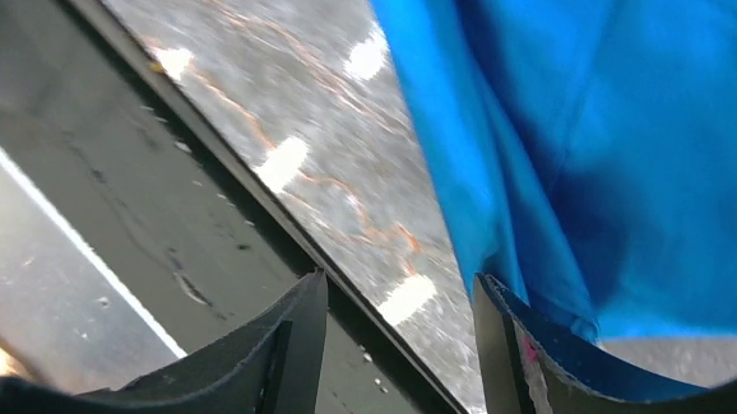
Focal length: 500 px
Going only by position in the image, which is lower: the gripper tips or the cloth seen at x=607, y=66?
the gripper tips
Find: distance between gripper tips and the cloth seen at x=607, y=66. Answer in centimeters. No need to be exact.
9 centimeters
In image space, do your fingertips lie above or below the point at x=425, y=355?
above
